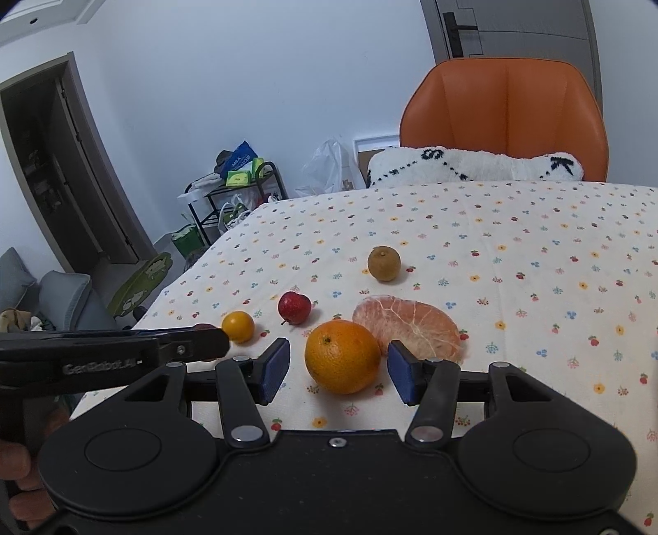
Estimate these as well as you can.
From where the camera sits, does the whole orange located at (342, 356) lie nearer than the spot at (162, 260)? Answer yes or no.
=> Yes
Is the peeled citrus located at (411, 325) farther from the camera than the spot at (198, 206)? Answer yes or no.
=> No
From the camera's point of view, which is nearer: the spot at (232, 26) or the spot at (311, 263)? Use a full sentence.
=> Between the spot at (311, 263) and the spot at (232, 26), the nearer to the camera turns out to be the spot at (311, 263).
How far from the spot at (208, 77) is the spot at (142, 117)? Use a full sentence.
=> The vector from the spot at (142, 117) to the spot at (208, 77) has a length of 0.71 metres.
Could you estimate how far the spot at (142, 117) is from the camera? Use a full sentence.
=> The distance between the lens and the spot at (142, 117) is 1.70 metres.
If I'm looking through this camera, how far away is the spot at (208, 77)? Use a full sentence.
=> Judging by eye, the spot at (208, 77) is 1.44 metres from the camera.
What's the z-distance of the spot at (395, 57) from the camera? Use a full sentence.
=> From the viewpoint of this photo, the spot at (395, 57) is 1.18 metres away.
